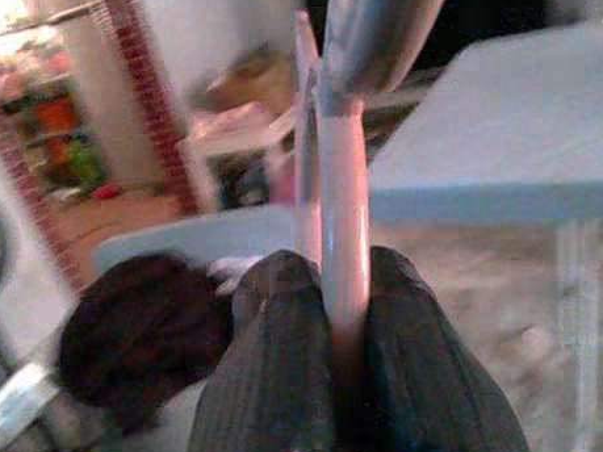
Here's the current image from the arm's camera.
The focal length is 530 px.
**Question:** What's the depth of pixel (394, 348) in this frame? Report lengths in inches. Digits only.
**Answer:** 2.6

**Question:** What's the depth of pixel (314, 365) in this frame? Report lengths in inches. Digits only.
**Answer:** 2.5

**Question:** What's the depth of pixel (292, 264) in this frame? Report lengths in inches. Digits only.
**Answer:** 3.2

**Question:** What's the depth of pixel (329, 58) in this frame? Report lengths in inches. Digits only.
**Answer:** 3.0

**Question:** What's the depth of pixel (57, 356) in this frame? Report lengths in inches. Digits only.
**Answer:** 28.2

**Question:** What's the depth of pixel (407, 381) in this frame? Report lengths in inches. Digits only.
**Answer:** 2.4

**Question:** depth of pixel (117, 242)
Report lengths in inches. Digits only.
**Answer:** 35.6

